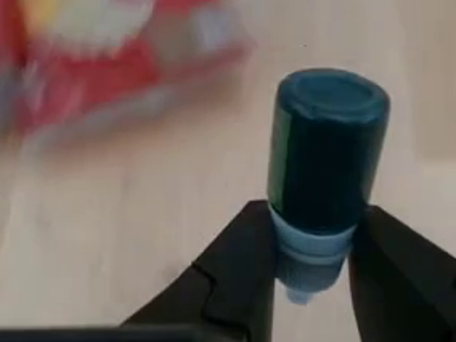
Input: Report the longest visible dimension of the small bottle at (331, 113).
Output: About 4.3 cm.
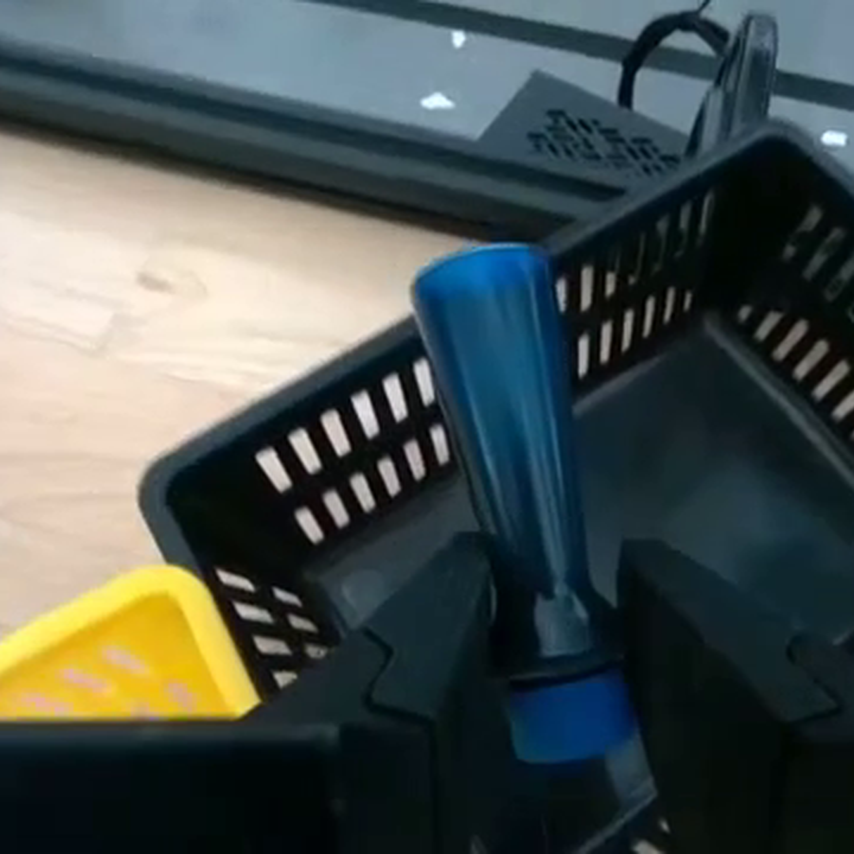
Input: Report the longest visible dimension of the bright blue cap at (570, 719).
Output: About 1.4 cm.
